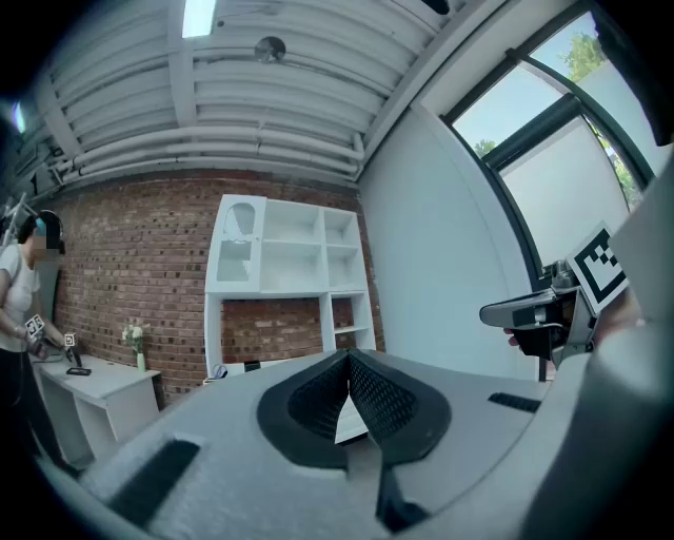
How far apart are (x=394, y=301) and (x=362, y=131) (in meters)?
1.792

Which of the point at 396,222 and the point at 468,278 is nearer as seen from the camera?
the point at 468,278

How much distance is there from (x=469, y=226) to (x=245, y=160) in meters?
1.864

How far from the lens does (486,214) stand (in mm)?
690

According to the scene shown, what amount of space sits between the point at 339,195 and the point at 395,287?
3.782 feet

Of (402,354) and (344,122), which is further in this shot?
(344,122)

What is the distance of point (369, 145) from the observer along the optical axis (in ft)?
4.554

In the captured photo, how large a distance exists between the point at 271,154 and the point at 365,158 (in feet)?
3.236

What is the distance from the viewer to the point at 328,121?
1.299m

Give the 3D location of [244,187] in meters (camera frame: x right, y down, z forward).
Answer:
(-0.904, -0.771, 1.263)

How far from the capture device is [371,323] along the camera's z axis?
1030 millimetres

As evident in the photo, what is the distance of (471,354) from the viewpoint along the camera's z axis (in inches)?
28.24

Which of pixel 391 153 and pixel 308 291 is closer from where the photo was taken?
pixel 308 291

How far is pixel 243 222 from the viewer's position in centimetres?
87.0

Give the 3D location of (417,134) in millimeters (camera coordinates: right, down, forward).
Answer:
(647, -1148, 1036)

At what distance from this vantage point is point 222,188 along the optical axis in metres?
1.171

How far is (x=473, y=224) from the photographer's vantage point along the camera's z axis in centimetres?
76.2
